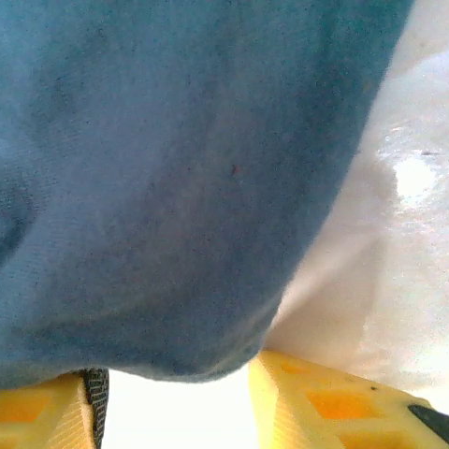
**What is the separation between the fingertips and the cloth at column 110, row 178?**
2.1in

